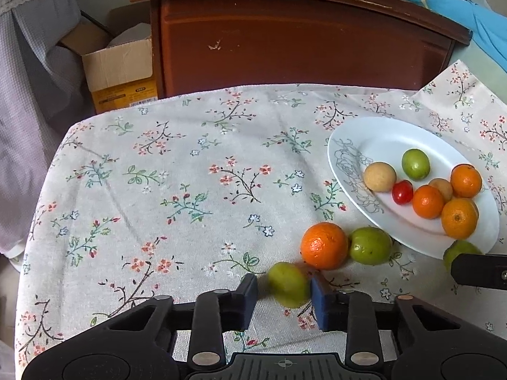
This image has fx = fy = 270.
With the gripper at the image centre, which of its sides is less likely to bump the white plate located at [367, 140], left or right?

left

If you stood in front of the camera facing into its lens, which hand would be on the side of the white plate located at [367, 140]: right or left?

left

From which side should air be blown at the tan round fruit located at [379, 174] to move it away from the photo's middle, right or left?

left

